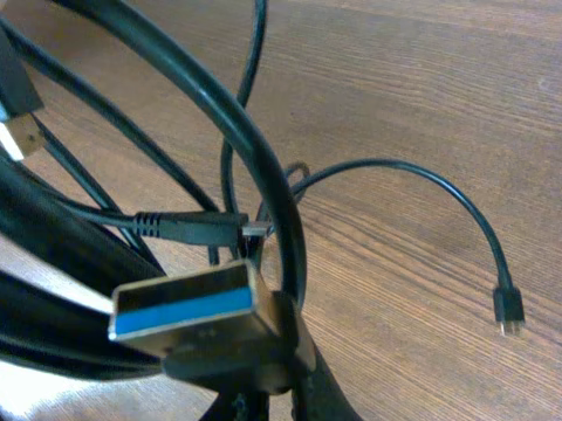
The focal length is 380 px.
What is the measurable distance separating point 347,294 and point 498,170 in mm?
174

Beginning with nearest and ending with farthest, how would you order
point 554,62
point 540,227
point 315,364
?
point 315,364, point 540,227, point 554,62

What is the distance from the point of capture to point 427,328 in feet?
0.99

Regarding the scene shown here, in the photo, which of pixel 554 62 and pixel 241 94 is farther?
pixel 241 94

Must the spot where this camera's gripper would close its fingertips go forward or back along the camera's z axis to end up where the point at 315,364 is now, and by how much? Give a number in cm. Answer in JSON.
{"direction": "back", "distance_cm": 2.2}

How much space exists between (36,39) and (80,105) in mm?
234

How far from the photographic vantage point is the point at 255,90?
46.0cm

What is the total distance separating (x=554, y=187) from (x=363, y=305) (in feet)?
0.62

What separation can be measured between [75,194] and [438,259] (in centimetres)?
43.1

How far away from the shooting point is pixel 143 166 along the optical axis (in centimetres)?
46.9

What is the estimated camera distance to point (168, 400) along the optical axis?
1.136ft

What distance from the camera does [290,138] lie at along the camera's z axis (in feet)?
1.36

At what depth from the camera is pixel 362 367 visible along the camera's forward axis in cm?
30.7

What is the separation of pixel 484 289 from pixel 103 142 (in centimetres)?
47.6

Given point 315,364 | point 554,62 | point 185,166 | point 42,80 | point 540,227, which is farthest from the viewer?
point 42,80

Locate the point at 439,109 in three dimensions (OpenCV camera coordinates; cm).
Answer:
(15.8, -10.1, 37.4)

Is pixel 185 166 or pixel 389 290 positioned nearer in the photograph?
pixel 389 290

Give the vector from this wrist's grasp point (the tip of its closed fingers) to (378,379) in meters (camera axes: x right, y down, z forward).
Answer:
(0.077, 0.100, 0.205)

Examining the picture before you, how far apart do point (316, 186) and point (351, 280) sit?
0.10m

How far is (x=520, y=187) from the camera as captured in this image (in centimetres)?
32.2

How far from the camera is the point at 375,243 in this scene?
0.34 m

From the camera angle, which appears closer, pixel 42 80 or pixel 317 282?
pixel 317 282

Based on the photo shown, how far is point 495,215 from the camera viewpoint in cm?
32.0

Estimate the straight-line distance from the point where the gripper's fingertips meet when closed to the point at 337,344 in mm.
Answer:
242

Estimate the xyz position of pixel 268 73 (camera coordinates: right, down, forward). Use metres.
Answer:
(-0.015, -0.169, 0.464)

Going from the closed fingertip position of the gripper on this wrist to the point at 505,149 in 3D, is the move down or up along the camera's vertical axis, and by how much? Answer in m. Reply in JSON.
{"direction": "up", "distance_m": 0.090}

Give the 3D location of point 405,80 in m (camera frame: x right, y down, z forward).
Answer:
(0.132, -0.138, 0.399)
